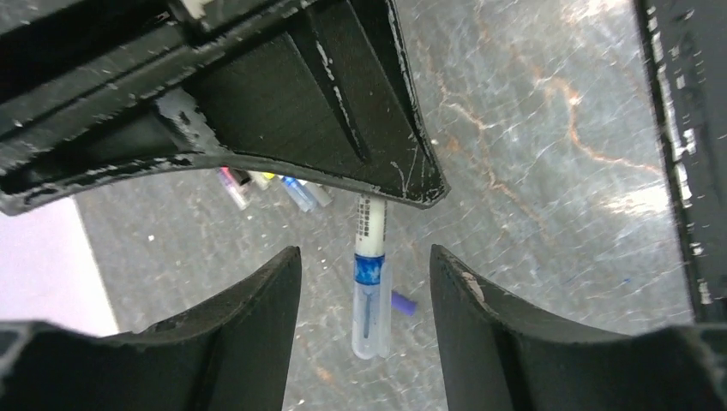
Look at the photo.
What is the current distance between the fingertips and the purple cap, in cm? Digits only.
21.1
